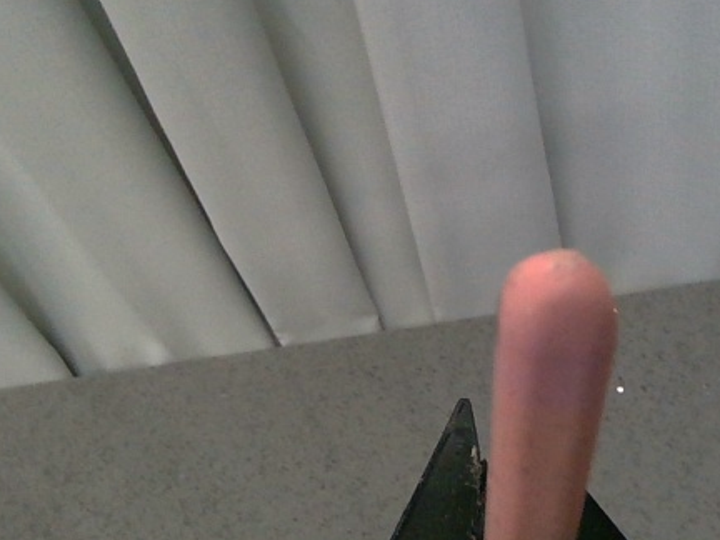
What's the depth to the chopstick at (x=545, y=430)? Answer: 5.4cm.
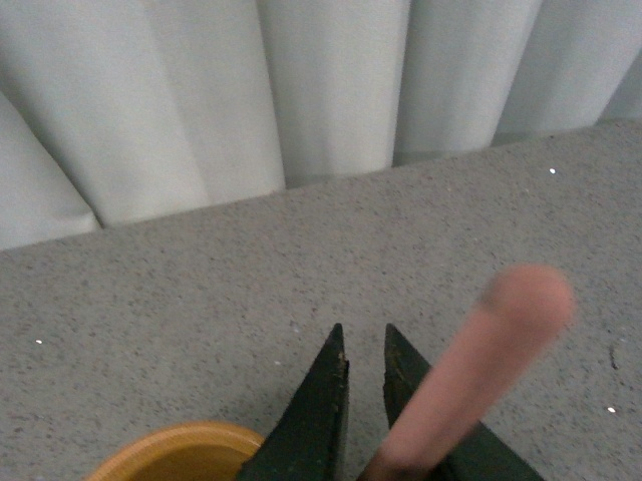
What's the depth to the holder at (x=182, y=452)? Answer: 12.1cm.
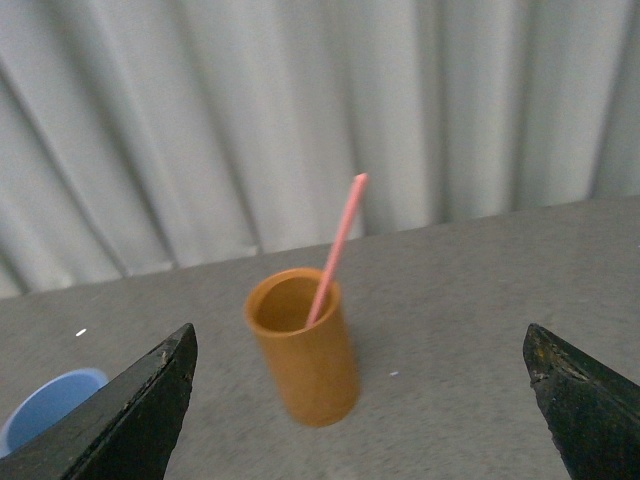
What's the depth to the spot at pixel (x=68, y=447)? Answer: 6.1cm.
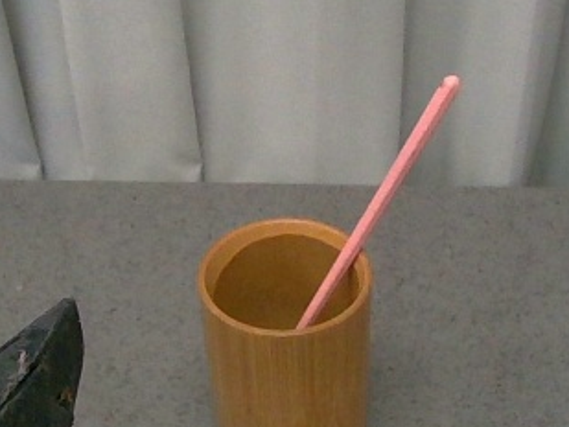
What's the depth to the holder at (x=284, y=403)? Answer: 34.2cm.
